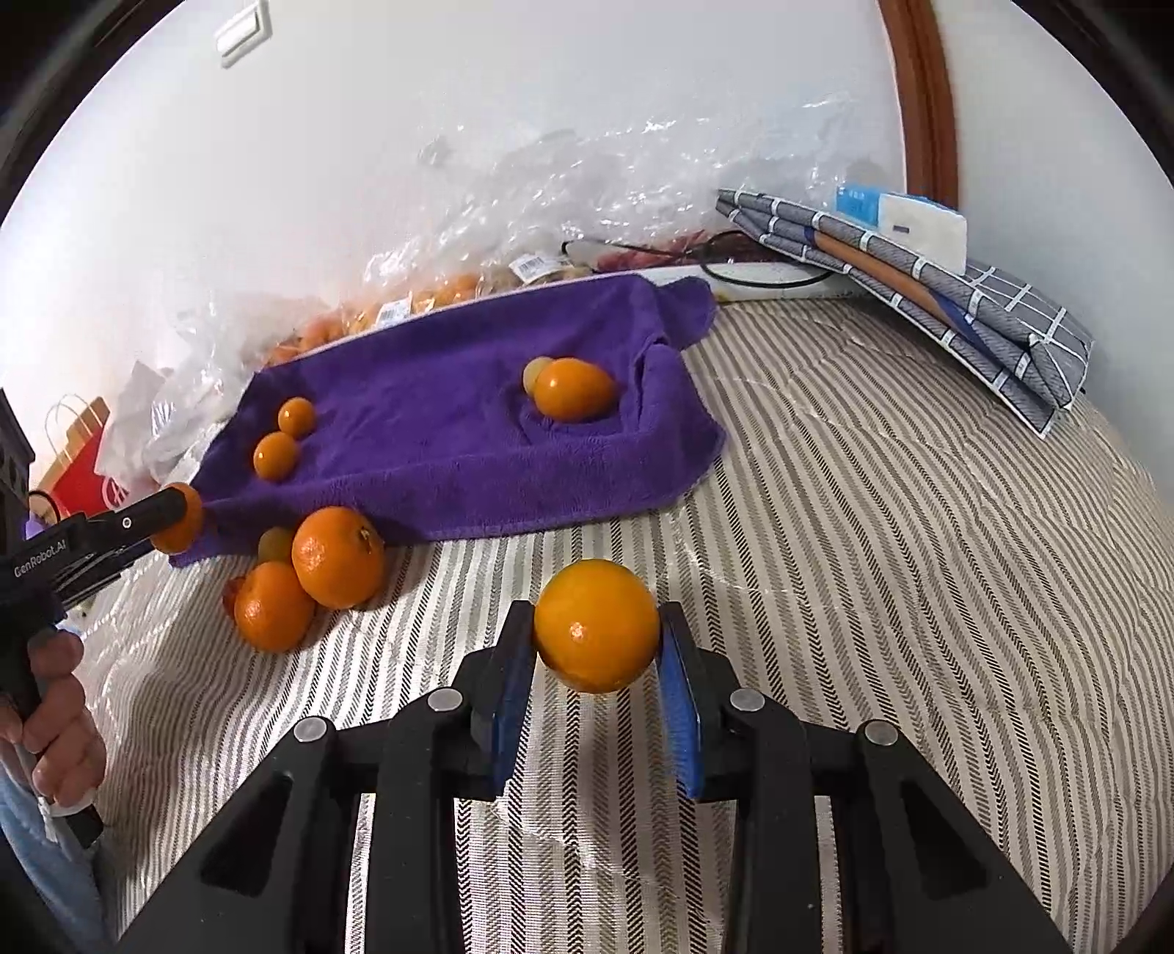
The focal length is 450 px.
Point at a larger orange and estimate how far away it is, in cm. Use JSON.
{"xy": [596, 624], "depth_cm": 9.7}
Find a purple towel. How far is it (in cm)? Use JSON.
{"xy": [430, 439], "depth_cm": 24.9}
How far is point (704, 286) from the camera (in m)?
0.280
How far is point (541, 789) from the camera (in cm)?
11.1
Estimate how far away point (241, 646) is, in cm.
16.6
